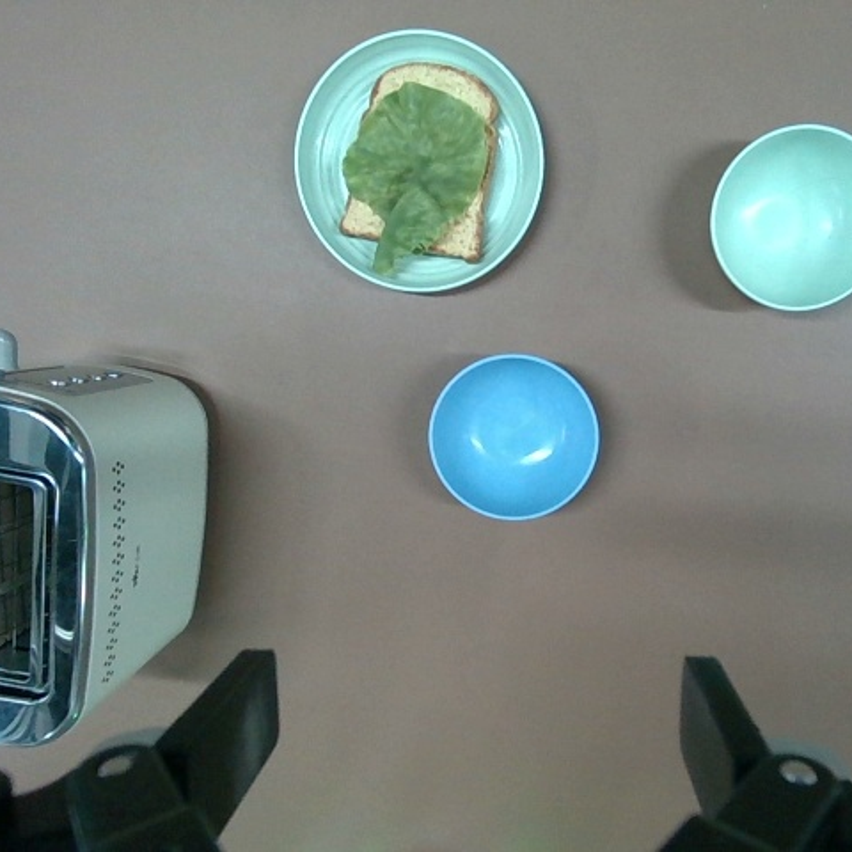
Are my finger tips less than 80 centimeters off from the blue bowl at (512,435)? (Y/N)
Y.
